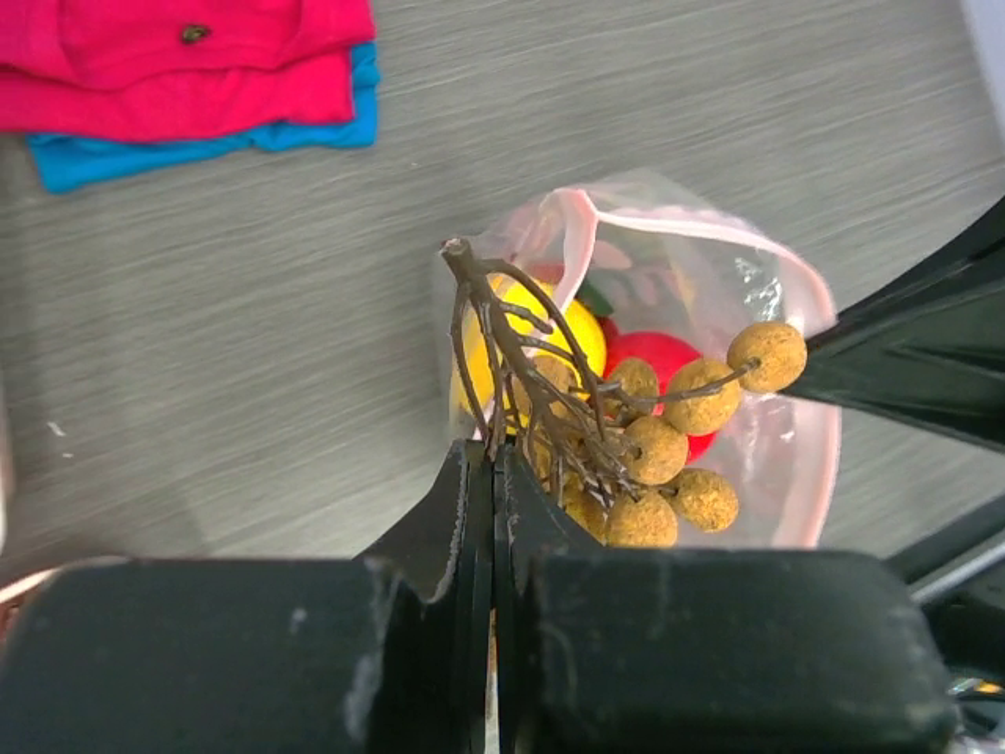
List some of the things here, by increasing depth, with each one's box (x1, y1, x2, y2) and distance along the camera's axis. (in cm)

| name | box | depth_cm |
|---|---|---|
| clear plastic bag | [0, 382, 14, 551] | 35.9 |
| folded blue cloth | [28, 42, 380, 193] | 37.5 |
| folded red shirt | [0, 0, 375, 141] | 37.5 |

